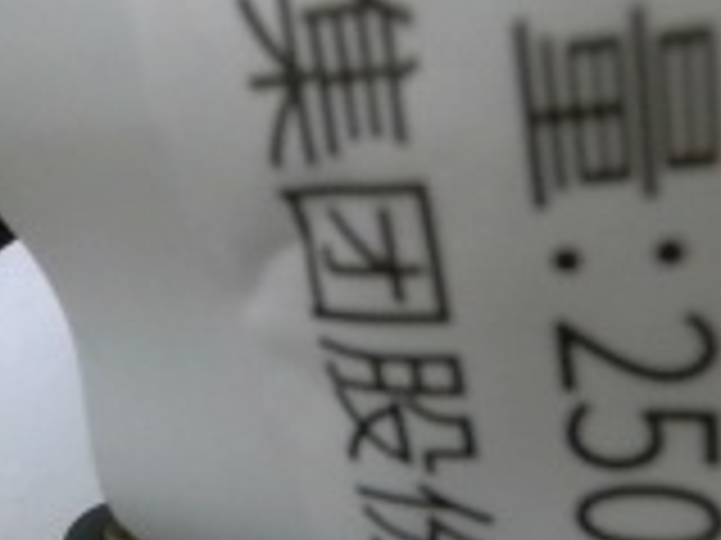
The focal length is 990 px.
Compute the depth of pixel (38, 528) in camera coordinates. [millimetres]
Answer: Roughly 265 millimetres
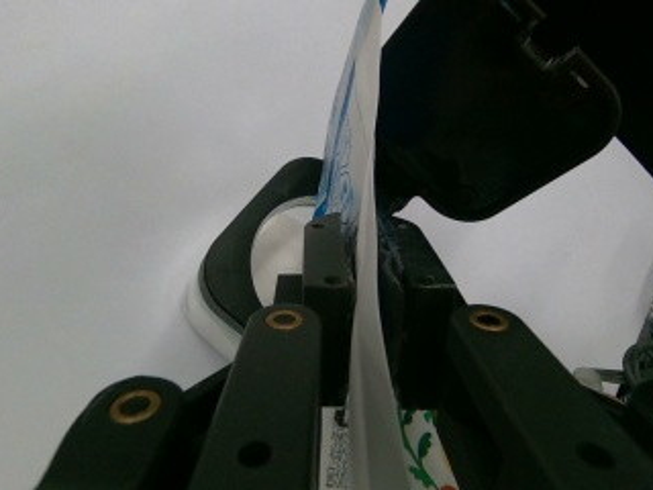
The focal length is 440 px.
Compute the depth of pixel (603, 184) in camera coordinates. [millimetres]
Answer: Roughly 383 millimetres
